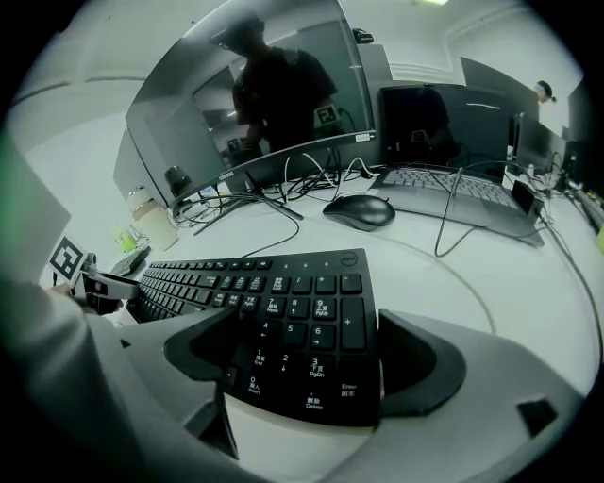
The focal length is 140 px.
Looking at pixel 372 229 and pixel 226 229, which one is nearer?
pixel 372 229

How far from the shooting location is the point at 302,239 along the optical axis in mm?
208

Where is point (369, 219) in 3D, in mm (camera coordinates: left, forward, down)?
(-81, 165, -26)

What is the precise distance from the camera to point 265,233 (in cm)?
24.7

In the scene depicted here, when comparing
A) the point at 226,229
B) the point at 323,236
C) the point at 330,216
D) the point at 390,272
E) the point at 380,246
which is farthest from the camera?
the point at 226,229

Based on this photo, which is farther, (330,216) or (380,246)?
(330,216)

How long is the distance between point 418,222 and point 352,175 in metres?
0.274

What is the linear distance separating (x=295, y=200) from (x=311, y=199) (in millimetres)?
41

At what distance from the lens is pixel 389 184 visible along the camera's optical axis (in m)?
0.252

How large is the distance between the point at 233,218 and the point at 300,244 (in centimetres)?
24.6

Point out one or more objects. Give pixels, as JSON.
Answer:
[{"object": "keyboard", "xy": [283, 292]}]

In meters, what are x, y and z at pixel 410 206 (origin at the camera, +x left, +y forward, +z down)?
(-0.160, 0.183, -0.052)

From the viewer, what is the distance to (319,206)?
0.276m

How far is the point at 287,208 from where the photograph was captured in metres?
0.280

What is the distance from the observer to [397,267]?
132 mm

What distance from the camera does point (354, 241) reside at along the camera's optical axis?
17.5 centimetres

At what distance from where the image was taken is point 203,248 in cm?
27.5

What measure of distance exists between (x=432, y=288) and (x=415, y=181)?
237 millimetres
